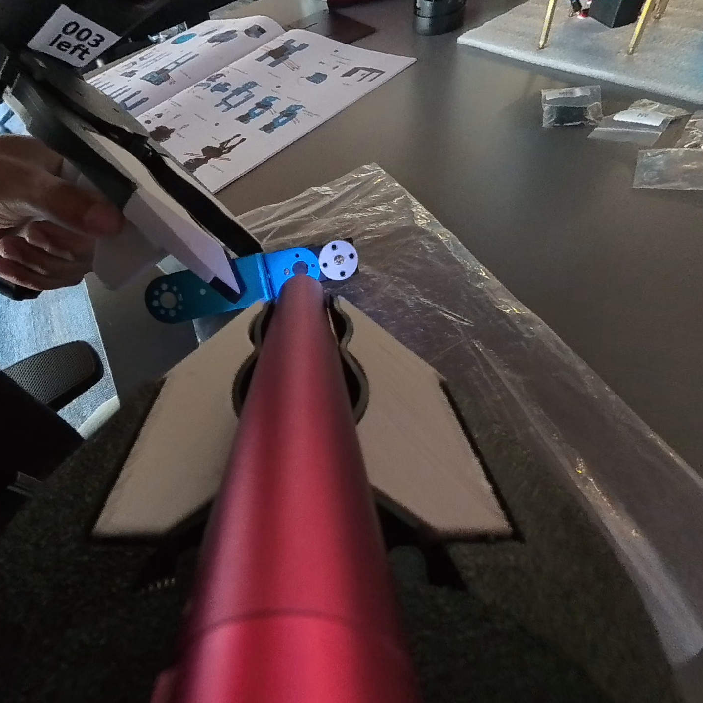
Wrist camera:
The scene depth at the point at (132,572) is 6 centimetres.
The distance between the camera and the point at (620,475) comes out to 18 centimetres.
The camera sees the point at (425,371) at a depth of 10 centimetres.
